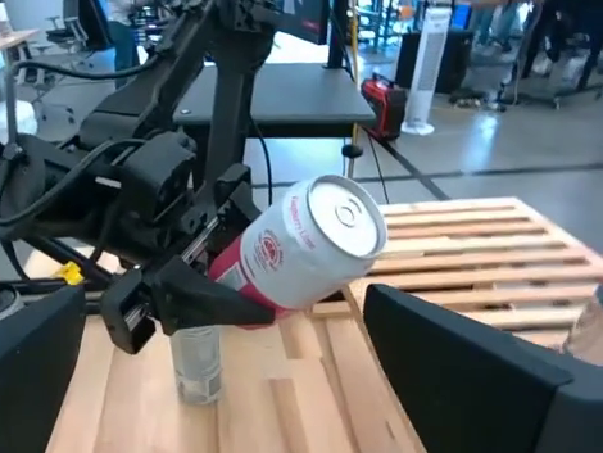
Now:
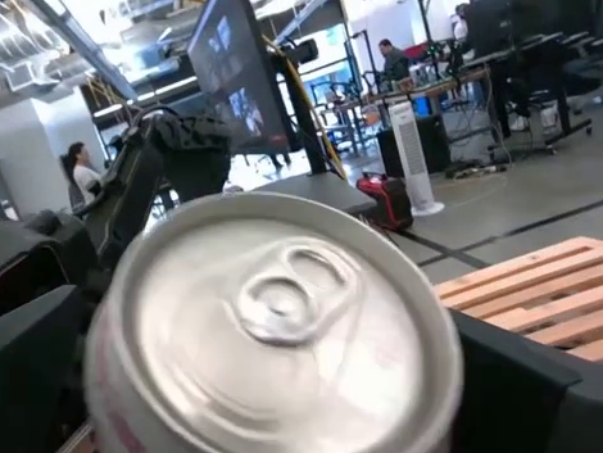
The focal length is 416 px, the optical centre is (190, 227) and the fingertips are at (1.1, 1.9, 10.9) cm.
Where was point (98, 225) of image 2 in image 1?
[145, 86]
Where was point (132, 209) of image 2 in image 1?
[178, 77]
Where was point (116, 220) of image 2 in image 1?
[163, 85]
